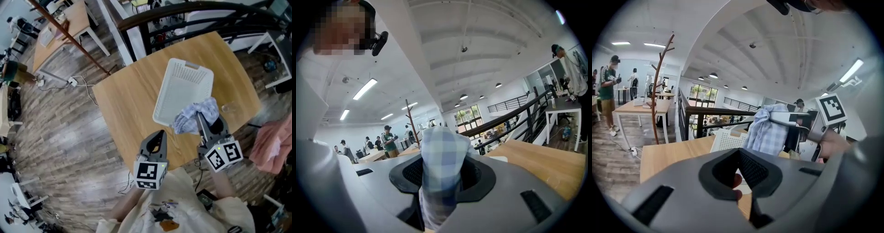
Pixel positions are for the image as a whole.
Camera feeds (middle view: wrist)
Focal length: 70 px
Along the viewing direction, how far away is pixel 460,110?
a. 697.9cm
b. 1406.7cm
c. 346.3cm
a
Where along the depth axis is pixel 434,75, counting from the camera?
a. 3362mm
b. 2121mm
a
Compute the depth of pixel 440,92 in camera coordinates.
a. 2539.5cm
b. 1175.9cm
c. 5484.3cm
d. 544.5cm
d
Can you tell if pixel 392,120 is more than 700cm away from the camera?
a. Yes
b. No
b
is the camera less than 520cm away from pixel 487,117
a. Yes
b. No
b
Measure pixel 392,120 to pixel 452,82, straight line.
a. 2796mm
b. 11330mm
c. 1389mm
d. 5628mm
d
